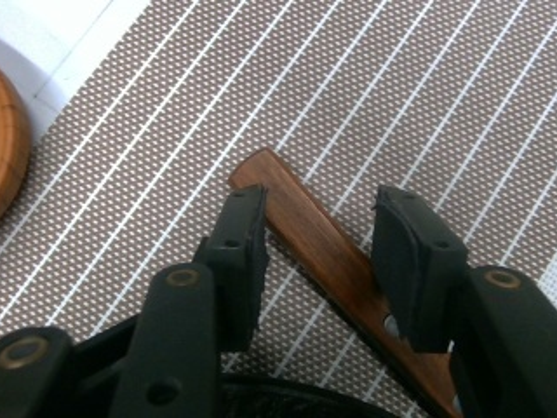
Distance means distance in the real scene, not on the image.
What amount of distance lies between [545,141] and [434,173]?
0.124 ft

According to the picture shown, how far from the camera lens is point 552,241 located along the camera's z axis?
0.113 meters

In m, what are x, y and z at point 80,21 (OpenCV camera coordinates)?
(-0.064, -0.061, 0.124)

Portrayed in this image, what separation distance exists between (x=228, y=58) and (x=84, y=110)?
4.8cm

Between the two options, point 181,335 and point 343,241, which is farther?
point 343,241

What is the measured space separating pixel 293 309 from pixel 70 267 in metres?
0.068

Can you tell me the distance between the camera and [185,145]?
0.388 ft

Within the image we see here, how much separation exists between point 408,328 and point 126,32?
12.1 cm

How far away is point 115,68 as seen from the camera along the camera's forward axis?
0.399ft

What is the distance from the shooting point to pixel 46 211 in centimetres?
11.6

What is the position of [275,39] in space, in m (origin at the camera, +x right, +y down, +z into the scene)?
(-0.001, -0.055, 0.122)

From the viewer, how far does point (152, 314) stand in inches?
2.45

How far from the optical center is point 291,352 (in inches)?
4.34

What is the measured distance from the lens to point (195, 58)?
0.400 feet

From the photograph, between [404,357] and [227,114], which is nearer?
[404,357]

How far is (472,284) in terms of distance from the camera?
66 mm

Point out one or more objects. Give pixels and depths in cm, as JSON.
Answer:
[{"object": "flat brown wooden stick", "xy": [328, 262], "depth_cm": 10.6}, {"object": "striped mat", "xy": [479, 105], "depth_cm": 11.9}]
